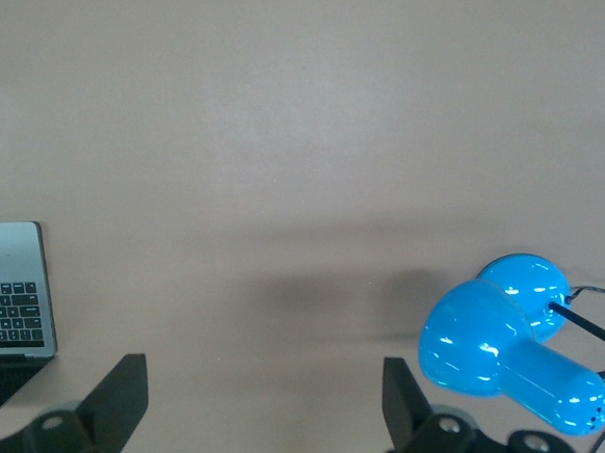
Q: please estimate depth for pixel 482,357
A: 345mm.
Q: farther from camera: pixel 40,144 than pixel 53,415?
A: Yes.
Q: From the camera, how far is pixel 313,423?
A: 629mm.
Q: Can you tell how far pixel 103,104 is from the camera?
A: 558mm.
Q: Estimate depth: pixel 398,343.
A: 605mm.
Q: What depth does the camera see pixel 76,183 at?
A: 576mm.
